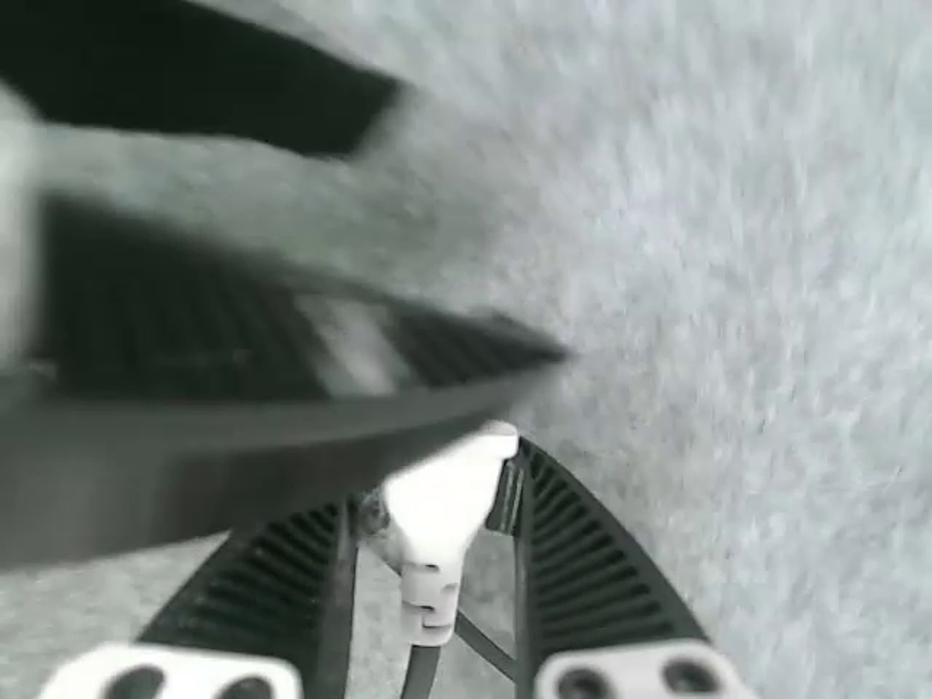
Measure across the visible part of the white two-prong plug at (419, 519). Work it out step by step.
True size: about 1.7 cm
Edges: (386, 508), (473, 538)
Size in the image = sqrt((473 - 386)^2 + (538 - 508)^2) = 92 px
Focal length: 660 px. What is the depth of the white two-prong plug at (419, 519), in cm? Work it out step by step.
Depth = focal length * true size / size in the image = 660 * 1.7 / 92 = 12.2 cm
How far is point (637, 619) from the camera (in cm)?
8.4
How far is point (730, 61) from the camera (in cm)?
20.7
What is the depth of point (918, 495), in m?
0.240
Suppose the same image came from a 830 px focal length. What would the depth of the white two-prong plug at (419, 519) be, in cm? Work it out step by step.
Depth = focal length * true size / size in the image = 830 * 1.7 / 92 = 15.3 cm
